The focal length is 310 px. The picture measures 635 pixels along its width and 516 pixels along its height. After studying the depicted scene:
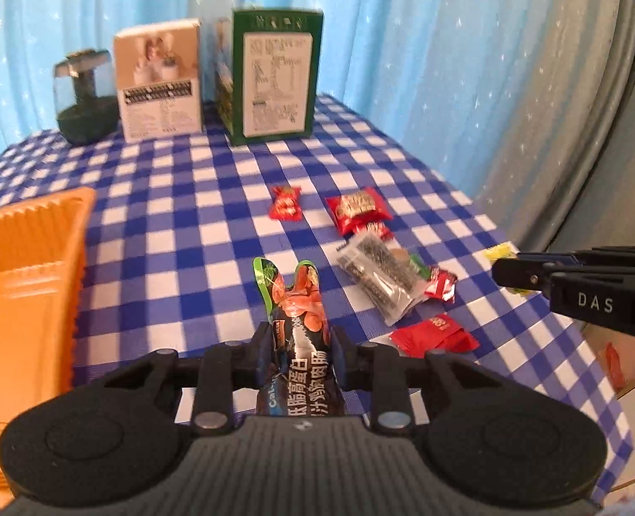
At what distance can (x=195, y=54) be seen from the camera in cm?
36.1

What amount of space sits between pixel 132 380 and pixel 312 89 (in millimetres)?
433

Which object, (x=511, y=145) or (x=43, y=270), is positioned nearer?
(x=43, y=270)

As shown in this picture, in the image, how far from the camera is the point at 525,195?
957 mm

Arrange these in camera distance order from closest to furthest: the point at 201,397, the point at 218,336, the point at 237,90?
the point at 201,397 → the point at 218,336 → the point at 237,90

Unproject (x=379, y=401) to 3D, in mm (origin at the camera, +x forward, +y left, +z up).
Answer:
(69, -15, -34)

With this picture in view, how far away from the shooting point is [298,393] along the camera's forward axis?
0.405ft

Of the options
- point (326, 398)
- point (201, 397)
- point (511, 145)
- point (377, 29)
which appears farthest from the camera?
point (511, 145)

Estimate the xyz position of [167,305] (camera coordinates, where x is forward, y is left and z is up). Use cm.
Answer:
(23.4, 12.3, -3.9)

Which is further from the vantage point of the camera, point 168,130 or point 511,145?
point 511,145

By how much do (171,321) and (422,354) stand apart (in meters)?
0.19

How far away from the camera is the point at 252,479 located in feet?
0.14

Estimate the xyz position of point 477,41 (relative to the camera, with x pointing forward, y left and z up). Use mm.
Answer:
(582, -420, 552)

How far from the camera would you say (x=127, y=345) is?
202 mm

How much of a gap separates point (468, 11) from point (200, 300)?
0.85 metres

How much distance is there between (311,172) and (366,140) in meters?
0.16

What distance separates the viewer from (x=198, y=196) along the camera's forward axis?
0.33 m

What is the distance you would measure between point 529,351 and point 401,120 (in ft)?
2.33

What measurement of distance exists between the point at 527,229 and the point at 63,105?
1.43 meters

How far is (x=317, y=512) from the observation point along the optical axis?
37mm

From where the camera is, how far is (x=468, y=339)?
0.23 meters

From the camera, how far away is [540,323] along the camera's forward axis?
10.46 inches

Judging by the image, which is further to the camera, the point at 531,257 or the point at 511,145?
the point at 511,145
